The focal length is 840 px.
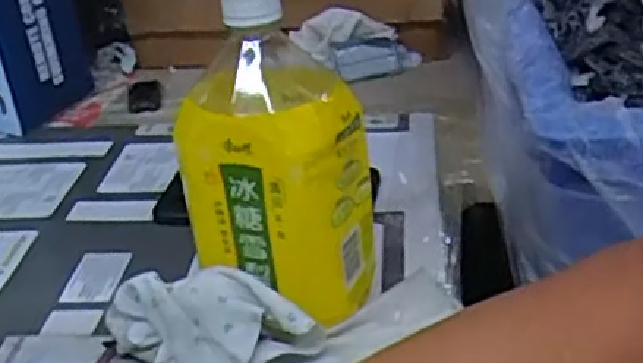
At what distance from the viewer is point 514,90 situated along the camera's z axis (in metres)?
0.579

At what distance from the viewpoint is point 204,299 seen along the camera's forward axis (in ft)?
1.511

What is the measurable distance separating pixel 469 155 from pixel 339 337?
0.832ft

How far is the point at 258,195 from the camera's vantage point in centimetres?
44.2

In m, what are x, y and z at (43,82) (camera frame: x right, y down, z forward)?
(-0.270, -0.096, 0.796)

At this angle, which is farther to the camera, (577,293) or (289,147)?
(289,147)

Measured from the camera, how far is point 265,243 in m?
0.457

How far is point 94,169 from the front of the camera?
2.361 ft

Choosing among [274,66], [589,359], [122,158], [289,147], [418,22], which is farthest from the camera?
[418,22]

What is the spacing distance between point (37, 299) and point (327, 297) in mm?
212

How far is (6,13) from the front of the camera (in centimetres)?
74.0

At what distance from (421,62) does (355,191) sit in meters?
0.419

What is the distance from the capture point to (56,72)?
80.5cm

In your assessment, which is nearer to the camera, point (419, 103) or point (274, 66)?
point (274, 66)

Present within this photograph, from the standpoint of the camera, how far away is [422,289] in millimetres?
513

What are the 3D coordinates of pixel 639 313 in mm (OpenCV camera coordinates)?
(123, 51, 334)

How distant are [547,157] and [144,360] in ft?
0.862

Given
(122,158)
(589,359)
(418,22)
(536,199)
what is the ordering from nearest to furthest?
(589,359) < (536,199) < (122,158) < (418,22)

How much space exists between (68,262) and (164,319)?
16.3cm

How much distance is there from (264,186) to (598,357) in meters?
0.185

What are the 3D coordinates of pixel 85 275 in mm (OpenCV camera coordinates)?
(-164, 66, 577)

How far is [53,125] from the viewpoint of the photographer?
0.812 meters

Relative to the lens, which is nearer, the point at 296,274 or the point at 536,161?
the point at 296,274
